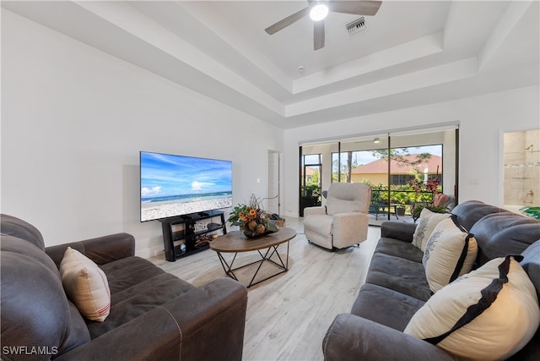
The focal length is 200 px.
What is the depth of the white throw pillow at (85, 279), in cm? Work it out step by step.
Edges: (62, 257), (109, 315)
Physical size ≈ 35.1 cm
Apparent size = √((109 − 62)² + (315 − 257)²) = 75 px
Distance from the camera = focal length × physical size / apparent size = 200 × 35.1 / 75 = 93.6 cm
